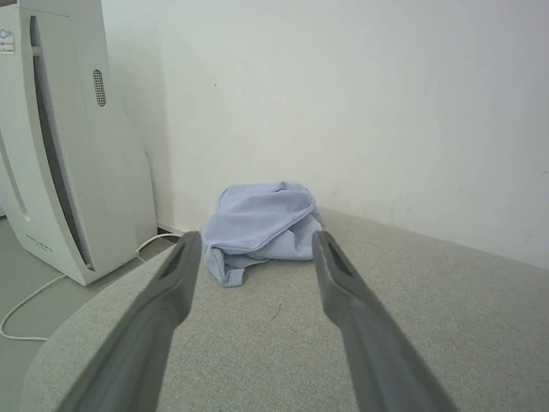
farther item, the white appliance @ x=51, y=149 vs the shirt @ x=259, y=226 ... white appliance
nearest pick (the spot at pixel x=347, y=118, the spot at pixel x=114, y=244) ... spot at pixel x=347, y=118
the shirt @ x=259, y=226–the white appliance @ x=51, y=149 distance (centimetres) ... 64
